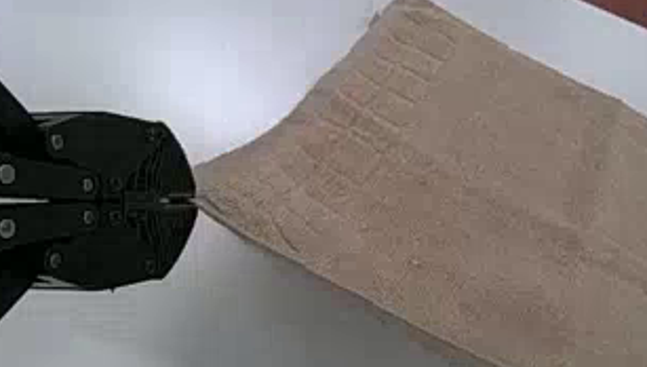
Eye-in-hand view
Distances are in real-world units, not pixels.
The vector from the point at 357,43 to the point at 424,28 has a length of 0.068 m.
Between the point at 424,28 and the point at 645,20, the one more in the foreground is the point at 424,28.
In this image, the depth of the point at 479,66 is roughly 0.395 m.
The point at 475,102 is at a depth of 0.374 m.
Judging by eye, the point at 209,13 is 0.383 m from the camera.
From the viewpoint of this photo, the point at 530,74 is 0.395 m away.
